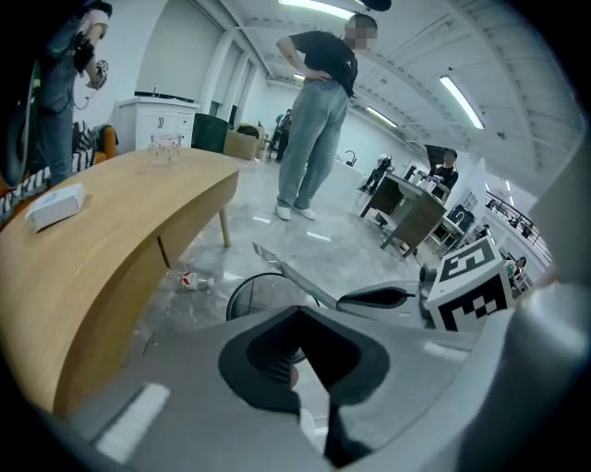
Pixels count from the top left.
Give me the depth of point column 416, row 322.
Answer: Roughly 9.4 cm.
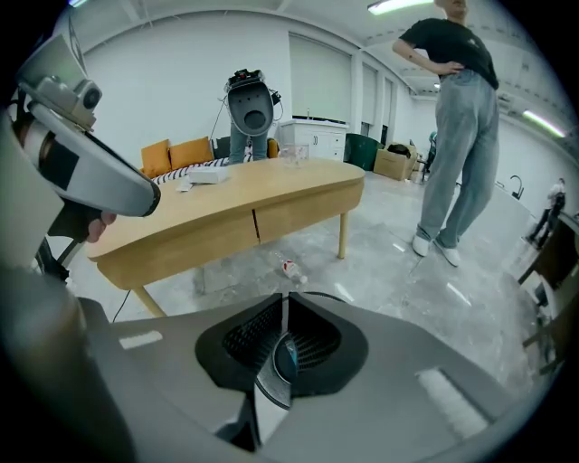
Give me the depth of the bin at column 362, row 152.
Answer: Roughly 217.2 cm.
